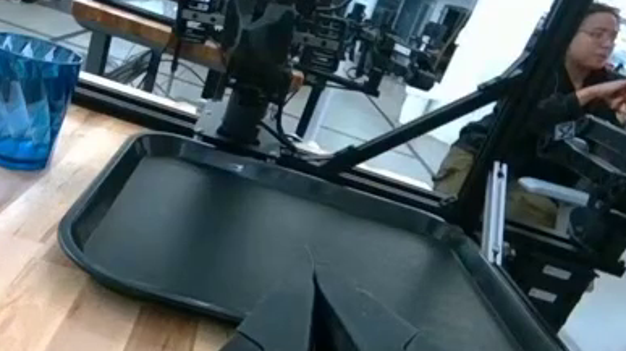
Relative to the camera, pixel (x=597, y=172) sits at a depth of 827mm.
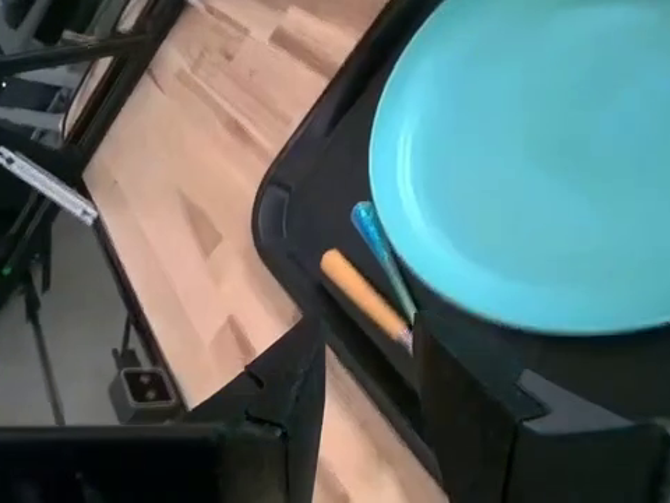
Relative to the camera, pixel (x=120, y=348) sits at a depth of 462mm.
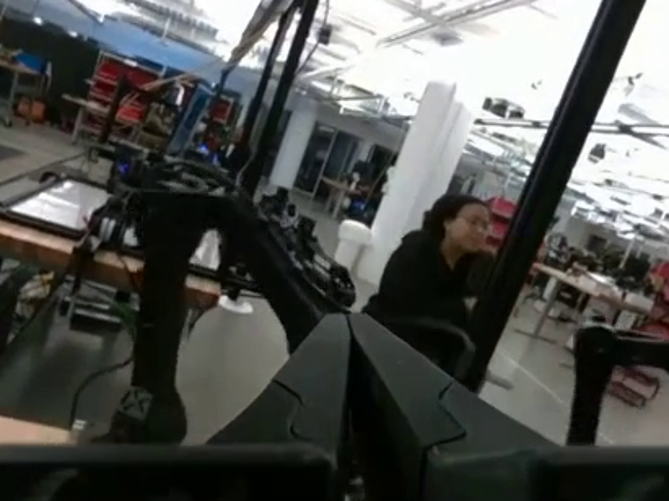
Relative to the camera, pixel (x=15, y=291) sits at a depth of 1934mm.
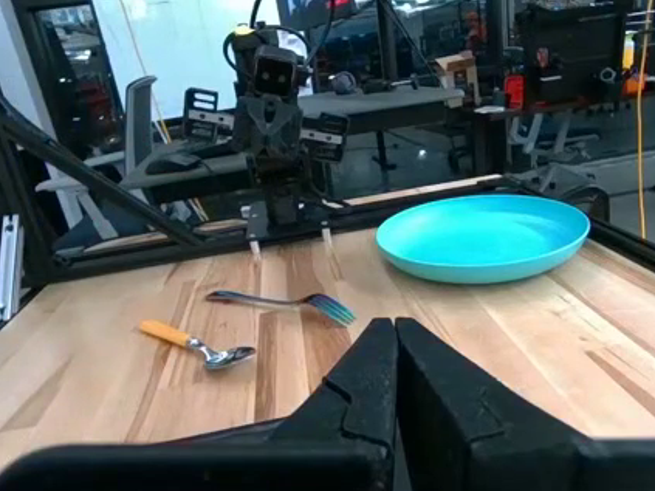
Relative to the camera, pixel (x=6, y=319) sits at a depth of 648mm.
